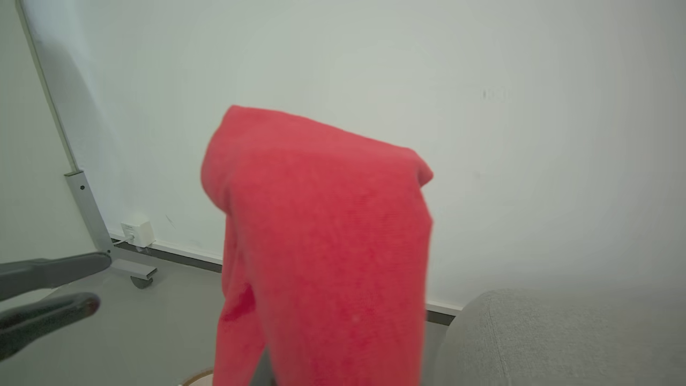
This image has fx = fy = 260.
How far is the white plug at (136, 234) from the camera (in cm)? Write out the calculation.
True span ≈ 9.8 cm
Edge pixels: (124, 235), (153, 234)
Span in pixels = √((153 - 124)² + (235 - 234)²) = 29 px
Distance from the camera = focal length · true span / span in pixels = 260 · 9.8 / 29 = 87.9 cm
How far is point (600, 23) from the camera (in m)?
0.388
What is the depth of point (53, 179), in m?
0.678
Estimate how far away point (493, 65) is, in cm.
45.9
